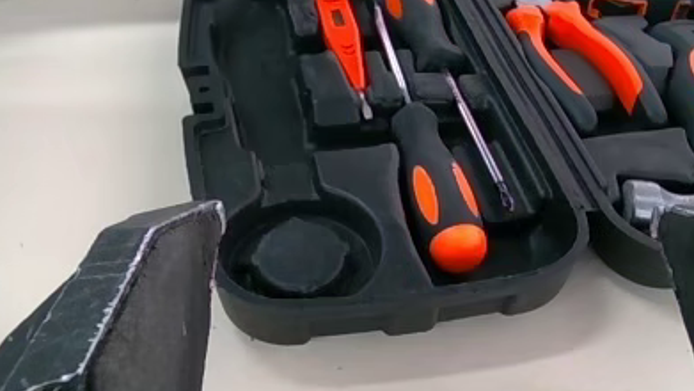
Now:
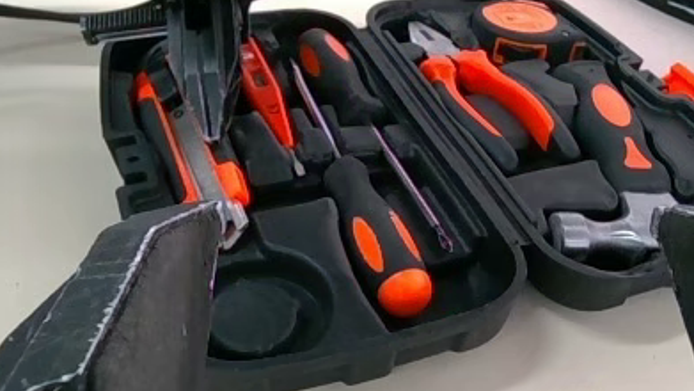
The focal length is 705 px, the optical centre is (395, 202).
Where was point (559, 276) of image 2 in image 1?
[624, 247]
